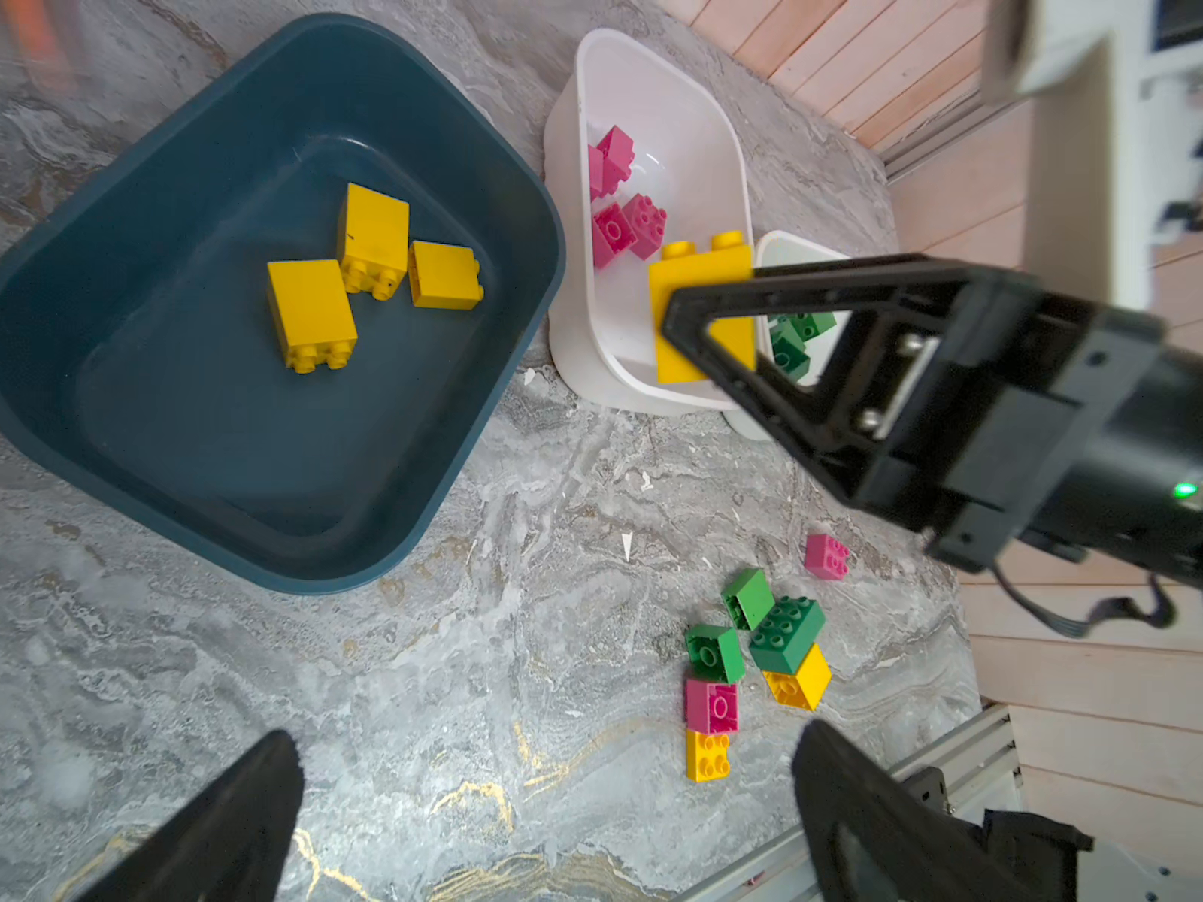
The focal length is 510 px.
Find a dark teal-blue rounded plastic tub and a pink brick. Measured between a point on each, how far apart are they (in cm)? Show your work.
Dark teal-blue rounded plastic tub: pixel (292, 474), depth ≈ 25.5 cm
Pink brick: pixel (643, 214), depth ≈ 39.3 cm
Offset in the image plane ≈ 27.6 cm
Depth offset = 39.3 - 25.5 = 13.8 cm
Total distance = sqrt(offset in the image plane^2 + depth offset^2) = sqrt(27.6^2 + 13.8^2) = 30.9 cm
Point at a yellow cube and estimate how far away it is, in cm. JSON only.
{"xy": [307, 295], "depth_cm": 24.2}
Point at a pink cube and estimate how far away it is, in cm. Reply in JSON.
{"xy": [713, 718], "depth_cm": 35.9}
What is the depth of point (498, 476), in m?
0.32
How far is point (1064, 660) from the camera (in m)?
0.61
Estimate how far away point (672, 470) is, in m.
0.40
